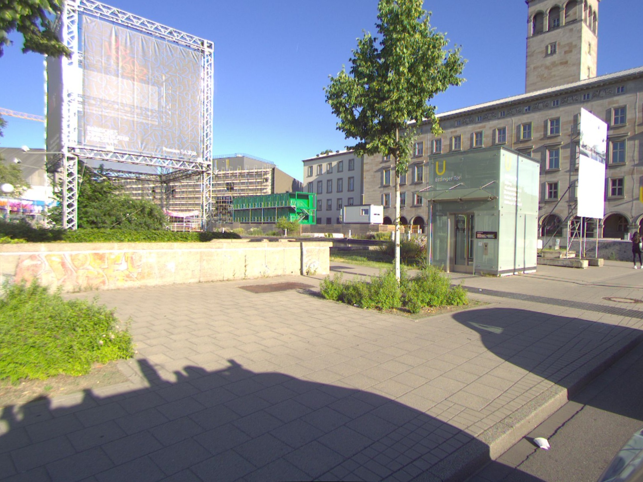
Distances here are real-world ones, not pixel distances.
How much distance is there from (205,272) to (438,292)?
5.39m

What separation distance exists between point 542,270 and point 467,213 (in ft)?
12.2

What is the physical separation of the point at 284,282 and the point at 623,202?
52662 millimetres

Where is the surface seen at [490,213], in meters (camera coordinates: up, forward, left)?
(0.91, 13.44, -5.74)

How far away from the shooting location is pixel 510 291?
31.3ft

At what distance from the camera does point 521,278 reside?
12432 mm

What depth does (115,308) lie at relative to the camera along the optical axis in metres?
6.37

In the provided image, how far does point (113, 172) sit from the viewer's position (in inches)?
729

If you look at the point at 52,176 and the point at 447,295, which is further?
the point at 52,176

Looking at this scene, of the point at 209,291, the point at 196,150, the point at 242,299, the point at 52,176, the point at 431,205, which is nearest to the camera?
the point at 242,299

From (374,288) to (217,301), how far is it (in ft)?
9.38

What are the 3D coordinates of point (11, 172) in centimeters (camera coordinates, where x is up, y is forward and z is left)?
(1032, 6253, 4818)

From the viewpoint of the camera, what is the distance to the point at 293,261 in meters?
11.3

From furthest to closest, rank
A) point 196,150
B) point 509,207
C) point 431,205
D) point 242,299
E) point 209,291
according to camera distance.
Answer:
point 196,150 > point 431,205 > point 509,207 > point 209,291 > point 242,299

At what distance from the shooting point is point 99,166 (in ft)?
53.3

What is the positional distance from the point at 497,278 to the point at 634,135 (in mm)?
47857

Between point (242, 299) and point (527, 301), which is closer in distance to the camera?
point (242, 299)

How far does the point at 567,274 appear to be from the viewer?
14176 millimetres

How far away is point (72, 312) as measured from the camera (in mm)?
6011

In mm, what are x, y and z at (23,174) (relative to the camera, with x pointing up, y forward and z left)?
(10534, 66456, 49314)

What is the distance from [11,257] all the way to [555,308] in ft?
32.9

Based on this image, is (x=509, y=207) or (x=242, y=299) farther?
(x=509, y=207)

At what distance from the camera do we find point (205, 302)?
708 centimetres
